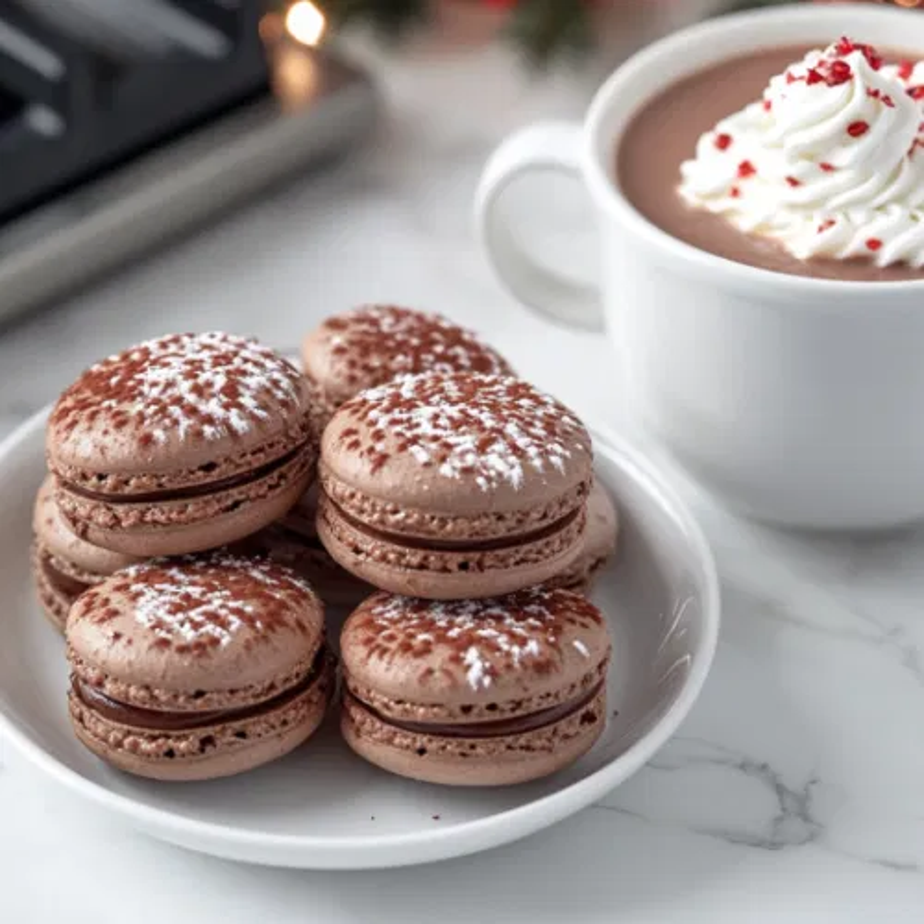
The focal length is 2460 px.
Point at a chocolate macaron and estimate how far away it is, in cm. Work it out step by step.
Position in the image: (453, 486)
Edges: (322, 488), (592, 481)
Size in pixels = sqrt((592 - 322)^2 + (488 - 481)^2) = 270 px
Physical size ≈ 4.8 cm
Depth = focal length * physical size / size in pixels = 2460 * 4.8 / 270 = 43.7 cm
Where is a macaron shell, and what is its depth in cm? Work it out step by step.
Position in the image: (206, 741)
Edges: (89, 749), (320, 723)
Size in pixels = sqrt((320 - 89)^2 + (749 - 723)^2) = 232 px
Physical size ≈ 4.0 cm
Depth = focal length * physical size / size in pixels = 2460 * 4.0 / 232 = 42.4 cm
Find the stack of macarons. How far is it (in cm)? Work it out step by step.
Position in the image: (305, 529)
Edges: (34, 523), (588, 584)
Size in pixels = sqrt((588 - 34)^2 + (584 - 523)^2) = 557 px
Physical size ≈ 9.9 cm
Depth = focal length * physical size / size in pixels = 2460 * 9.9 / 557 = 43.7 cm
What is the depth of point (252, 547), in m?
0.467
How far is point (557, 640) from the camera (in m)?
0.427
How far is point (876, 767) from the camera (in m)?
0.456
